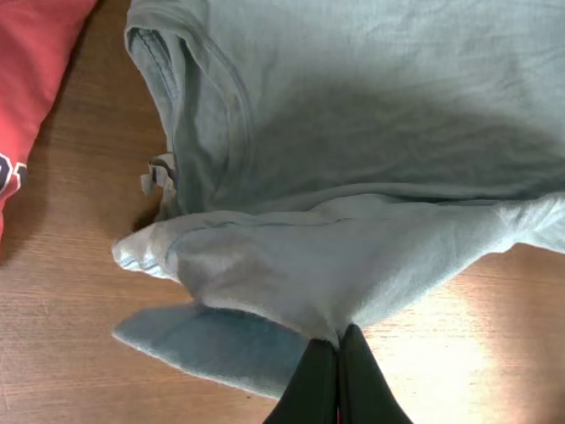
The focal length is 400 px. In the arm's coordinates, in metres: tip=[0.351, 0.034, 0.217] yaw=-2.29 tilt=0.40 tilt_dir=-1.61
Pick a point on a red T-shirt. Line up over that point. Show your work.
Red T-shirt: pixel (17, 22)
Spot straight below the gripper: (250, 190)
Gap right in the picture ≈ -0.128 m
Gap up in the picture ≈ 0.107 m
Picture right, in the arm's axes = (cos(yaw), sin(yaw)) = (cos(-2.29), sin(-2.29)) = (-0.659, -0.752)
Picture up, in the arm's axes = (-sin(yaw), cos(yaw)) = (0.752, -0.659)
Move = gap right × picture right + gap up × picture up = -0.128 × (-0.659, -0.752) + 0.107 × (0.752, -0.659) = (0.165, 0.026) m
New position = tip + move = (0.351, 0.034) + (0.165, 0.026) = (0.516, 0.060) m
Distance to move = √(0.165² + 0.026²) = 0.167 m
Already lined up (within 0.02 m)? 0.167 ≥ 0.02, so no
